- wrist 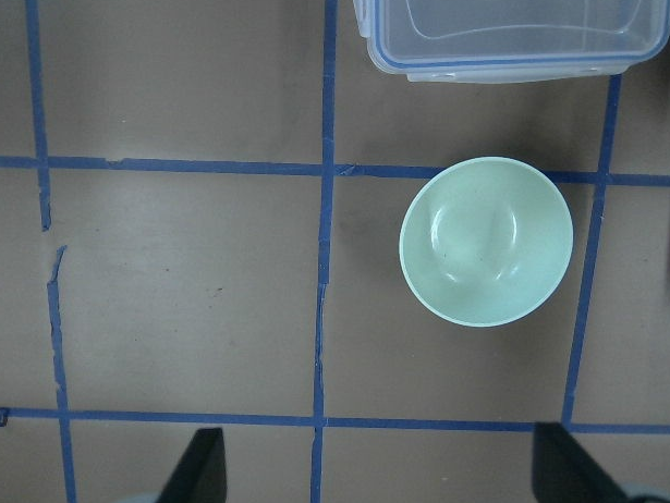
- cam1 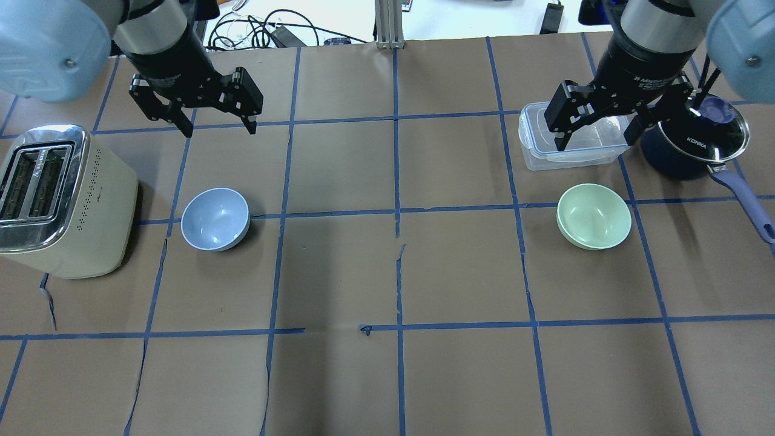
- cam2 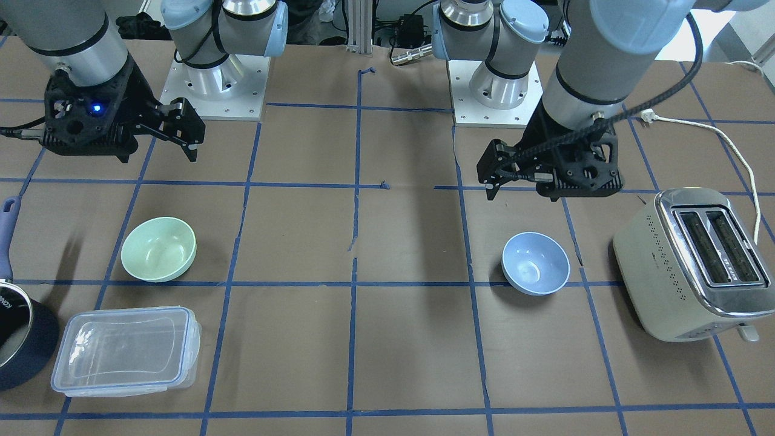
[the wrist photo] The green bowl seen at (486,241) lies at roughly 44.6 centimeters from the camera.
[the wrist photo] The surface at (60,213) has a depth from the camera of 44.7 centimeters.
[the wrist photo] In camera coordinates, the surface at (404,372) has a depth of 47.8 centimeters.
